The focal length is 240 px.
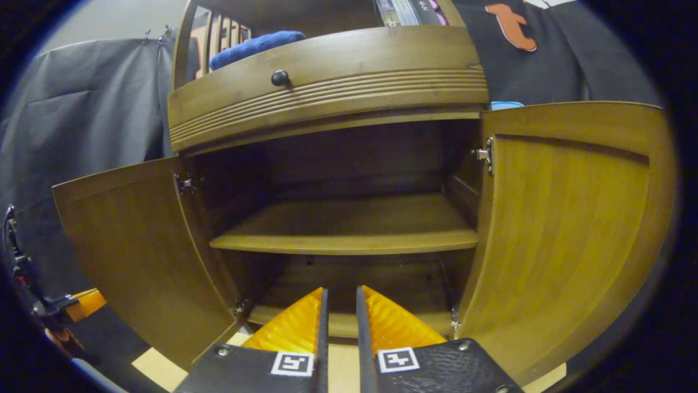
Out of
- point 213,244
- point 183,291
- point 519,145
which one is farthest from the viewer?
point 213,244

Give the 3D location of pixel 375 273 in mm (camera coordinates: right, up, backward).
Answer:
(90, -285, -710)

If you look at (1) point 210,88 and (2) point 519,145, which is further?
(1) point 210,88

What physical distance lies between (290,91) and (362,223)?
1.041 ft

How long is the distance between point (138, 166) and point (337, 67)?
0.37 meters

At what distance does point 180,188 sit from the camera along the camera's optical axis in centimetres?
36.0

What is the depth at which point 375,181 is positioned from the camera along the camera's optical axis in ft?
2.20

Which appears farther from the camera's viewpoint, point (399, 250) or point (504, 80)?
point (504, 80)

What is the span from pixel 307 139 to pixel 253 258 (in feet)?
1.41

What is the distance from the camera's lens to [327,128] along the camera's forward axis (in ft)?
0.99

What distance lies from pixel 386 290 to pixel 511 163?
0.54 metres

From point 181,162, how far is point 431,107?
0.45 meters

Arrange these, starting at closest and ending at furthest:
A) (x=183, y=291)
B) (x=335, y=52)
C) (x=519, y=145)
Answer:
(x=519, y=145) < (x=335, y=52) < (x=183, y=291)

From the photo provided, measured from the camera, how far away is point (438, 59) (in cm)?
24.1

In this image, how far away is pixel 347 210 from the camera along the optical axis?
0.56 metres

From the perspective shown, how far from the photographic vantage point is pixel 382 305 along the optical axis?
4.51 inches

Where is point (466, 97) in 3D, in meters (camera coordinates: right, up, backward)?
(0.157, 0.147, -0.249)

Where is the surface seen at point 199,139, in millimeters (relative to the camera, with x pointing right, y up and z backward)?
(-260, 114, -330)

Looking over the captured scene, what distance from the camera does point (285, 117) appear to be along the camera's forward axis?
295 millimetres

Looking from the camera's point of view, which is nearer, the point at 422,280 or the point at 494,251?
the point at 494,251

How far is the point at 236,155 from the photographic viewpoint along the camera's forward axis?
54.2 cm

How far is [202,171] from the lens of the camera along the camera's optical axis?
1.382 feet

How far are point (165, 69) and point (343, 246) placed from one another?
41.66 inches
